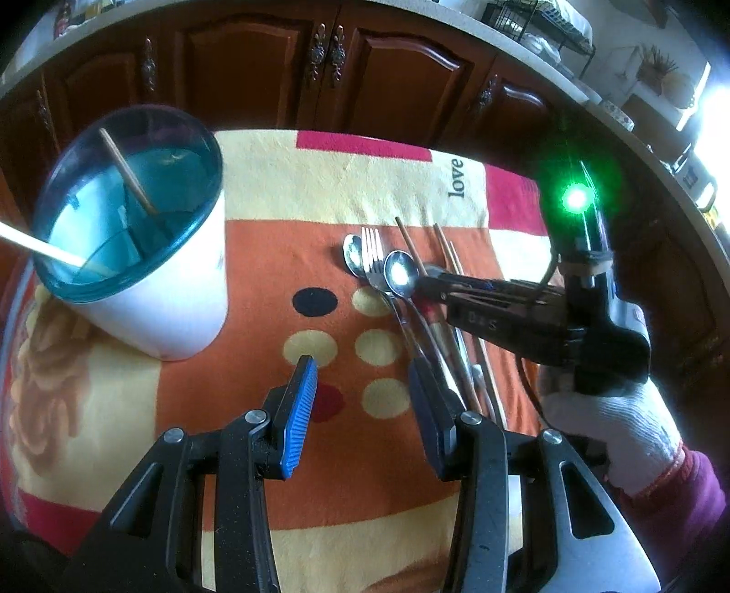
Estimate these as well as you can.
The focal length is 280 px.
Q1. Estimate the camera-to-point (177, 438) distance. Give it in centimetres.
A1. ~6.4 cm.

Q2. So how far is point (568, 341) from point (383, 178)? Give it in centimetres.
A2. ~25.4 cm.

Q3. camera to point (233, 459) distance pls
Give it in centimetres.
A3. ~6.1 cm.

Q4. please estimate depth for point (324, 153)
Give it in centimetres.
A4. ~27.2 cm.

